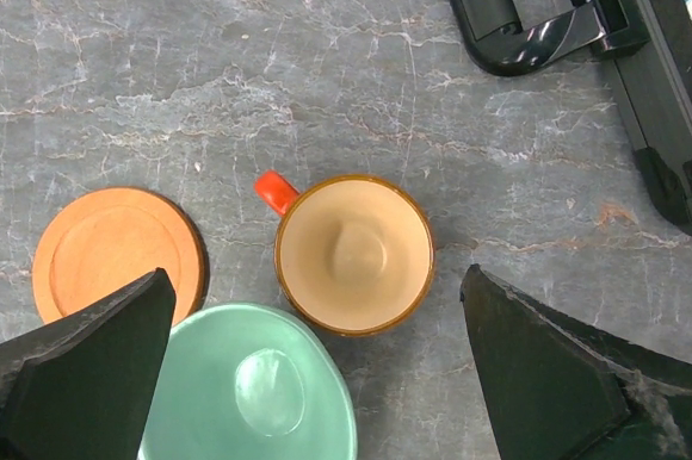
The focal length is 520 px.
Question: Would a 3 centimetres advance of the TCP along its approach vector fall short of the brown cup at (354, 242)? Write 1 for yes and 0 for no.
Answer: 1

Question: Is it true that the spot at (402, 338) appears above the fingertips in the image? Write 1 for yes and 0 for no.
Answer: 0

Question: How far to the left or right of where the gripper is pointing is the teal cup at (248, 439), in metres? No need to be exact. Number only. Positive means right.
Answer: -0.03

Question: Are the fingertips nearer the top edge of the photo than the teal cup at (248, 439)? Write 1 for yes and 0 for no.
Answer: 1

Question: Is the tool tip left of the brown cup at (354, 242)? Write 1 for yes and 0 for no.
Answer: 1

